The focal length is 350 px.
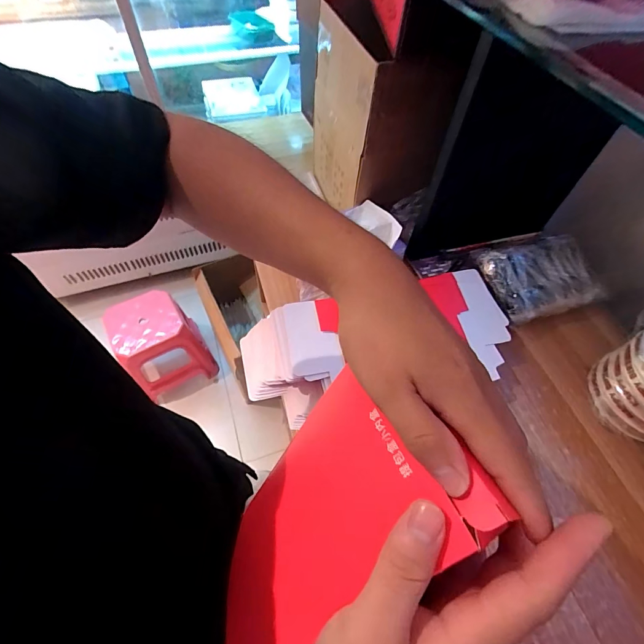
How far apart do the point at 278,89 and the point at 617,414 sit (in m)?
1.491

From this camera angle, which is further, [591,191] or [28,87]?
[591,191]

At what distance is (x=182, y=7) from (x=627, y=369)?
1.946 metres

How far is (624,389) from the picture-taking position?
1.620 ft

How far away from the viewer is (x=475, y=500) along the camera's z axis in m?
0.152

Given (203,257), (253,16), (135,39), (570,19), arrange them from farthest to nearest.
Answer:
(203,257) → (253,16) → (135,39) → (570,19)

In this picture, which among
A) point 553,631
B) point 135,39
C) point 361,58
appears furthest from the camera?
point 135,39

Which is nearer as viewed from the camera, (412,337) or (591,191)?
(412,337)

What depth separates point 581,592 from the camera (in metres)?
0.409

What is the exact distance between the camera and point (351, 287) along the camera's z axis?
18.3cm

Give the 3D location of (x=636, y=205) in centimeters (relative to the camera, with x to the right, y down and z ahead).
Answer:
(59.4, -22.0, 65.9)

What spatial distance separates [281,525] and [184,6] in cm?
194.1

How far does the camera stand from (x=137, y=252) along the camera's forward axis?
1.406 meters

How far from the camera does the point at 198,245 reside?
4.874ft

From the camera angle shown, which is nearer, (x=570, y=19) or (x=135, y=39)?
(x=570, y=19)

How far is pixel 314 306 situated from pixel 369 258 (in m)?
0.345

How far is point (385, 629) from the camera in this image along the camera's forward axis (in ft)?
0.447

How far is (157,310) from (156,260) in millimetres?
380

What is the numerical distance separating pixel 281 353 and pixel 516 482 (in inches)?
15.18

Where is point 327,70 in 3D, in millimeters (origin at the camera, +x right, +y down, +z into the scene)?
(11, -457, 635)

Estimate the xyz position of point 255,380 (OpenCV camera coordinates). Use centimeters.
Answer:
(-10.1, 8.8, 52.9)

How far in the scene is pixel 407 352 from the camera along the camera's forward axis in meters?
0.166

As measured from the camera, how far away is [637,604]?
0.405 m
